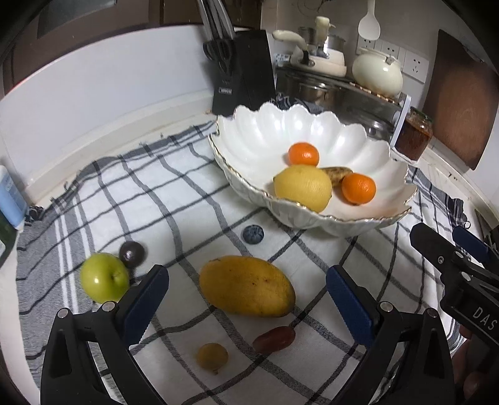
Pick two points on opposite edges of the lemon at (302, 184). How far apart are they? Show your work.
True span ≈ 6.0 cm
Opposite edges: (277, 174), (331, 195)
Apparent span = sqrt((331 - 277)^2 + (195 - 174)^2) = 58 px
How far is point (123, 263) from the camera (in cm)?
15.3
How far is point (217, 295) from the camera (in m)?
0.129
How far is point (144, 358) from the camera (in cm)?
10.8
